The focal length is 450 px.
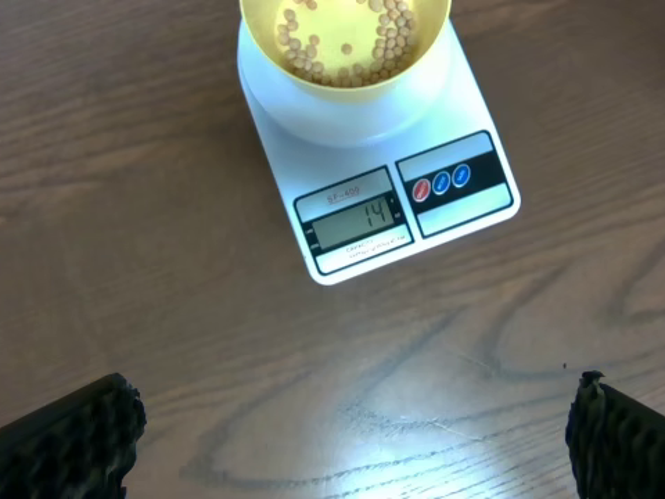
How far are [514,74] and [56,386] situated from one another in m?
0.399

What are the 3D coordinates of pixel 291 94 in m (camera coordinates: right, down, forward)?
(-0.025, -0.095, 0.279)

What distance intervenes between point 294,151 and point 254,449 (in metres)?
0.205

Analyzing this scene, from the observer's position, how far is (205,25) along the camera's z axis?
1.134 feet

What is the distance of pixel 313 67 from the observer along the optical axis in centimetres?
28.5

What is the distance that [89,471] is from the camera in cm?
8.2

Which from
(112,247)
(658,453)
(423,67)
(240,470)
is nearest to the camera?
(658,453)

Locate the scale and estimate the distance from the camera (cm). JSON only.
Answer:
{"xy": [488, 201], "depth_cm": 29.9}

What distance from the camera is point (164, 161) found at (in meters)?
0.336

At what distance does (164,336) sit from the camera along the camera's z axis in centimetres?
32.3

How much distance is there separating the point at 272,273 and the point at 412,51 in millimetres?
175

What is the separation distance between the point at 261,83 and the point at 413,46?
0.327 ft

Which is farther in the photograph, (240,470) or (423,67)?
(240,470)

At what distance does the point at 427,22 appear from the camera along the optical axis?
274 millimetres

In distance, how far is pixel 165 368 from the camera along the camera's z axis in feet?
1.052

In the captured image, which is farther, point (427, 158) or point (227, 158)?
point (227, 158)

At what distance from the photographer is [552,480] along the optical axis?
294 millimetres

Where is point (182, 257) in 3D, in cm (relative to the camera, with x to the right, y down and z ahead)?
(-10.7, 0.5, 32.8)
